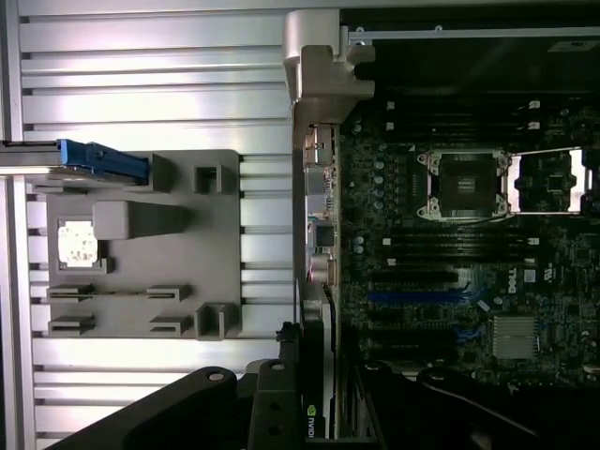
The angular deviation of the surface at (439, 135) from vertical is 87°.
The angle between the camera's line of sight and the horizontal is 87°.
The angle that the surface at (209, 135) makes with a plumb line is 90°.
